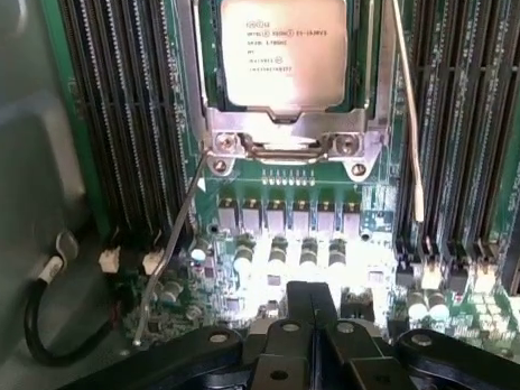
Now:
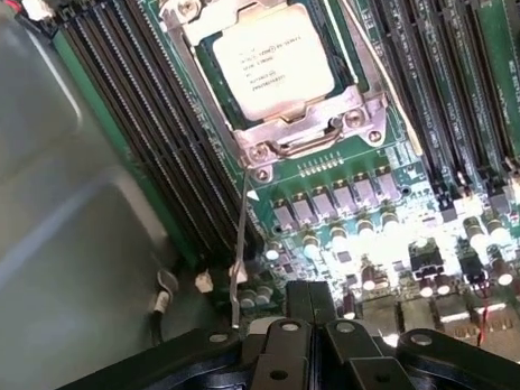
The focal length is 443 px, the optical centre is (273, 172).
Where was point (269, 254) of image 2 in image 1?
[195, 253]
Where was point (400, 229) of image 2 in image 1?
[344, 272]
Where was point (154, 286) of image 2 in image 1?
[48, 248]
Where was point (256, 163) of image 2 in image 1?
[218, 151]
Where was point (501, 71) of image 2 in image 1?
[512, 151]
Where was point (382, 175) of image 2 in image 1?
[350, 213]
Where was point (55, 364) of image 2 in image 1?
out of view
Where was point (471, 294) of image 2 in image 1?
hidden
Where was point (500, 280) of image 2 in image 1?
hidden
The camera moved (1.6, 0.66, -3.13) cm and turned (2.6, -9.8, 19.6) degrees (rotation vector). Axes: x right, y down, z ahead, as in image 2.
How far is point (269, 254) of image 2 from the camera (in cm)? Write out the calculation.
Same point in image 1: (195, 253)
Lens distortion: small
With the camera's turn undone = (195, 253) rotated by (-2.6, 9.8, -19.6) degrees = (305, 281)
Parallax in x = 305 - 269 = 36 px
Pixels from centre = 305 - 273 = 32 px
Depth = (focal length * move right - pixels from centre * move ahead) / parallax = (443 * 1.6 - 32 * (-3.13)) / 36 = (708.8 - (-100.16)) / 36 = 808.96 / 36 = 22.5 cm
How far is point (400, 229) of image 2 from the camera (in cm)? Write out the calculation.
Same point in image 1: (344, 272)
Lens distortion: small
With the camera's turn undone = (344, 272) rotated by (-2.6, 9.8, -19.6) degrees = (460, 254)
Parallax in x = 460 - 400 = 60 px
Pixels from centre = 460 - 273 = 187 px
Depth = (focal length * move right - pixels from centre * move ahead) / parallax = (443 * 1.6 - 187 * (-3.13)) / 60 = (708.8 - (-585.31)) / 60 = 1294.11 / 60 = 21.6 cm
